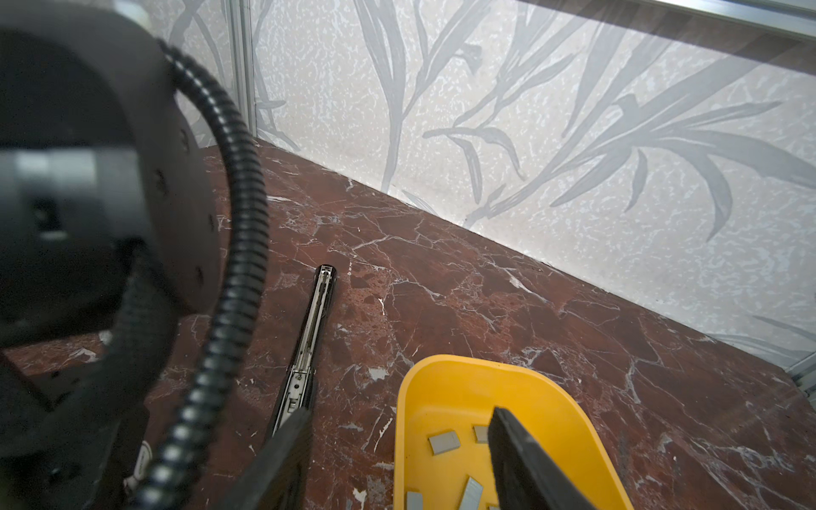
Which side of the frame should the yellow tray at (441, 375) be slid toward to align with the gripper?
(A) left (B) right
(A)
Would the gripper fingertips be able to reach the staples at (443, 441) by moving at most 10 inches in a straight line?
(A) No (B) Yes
(B)
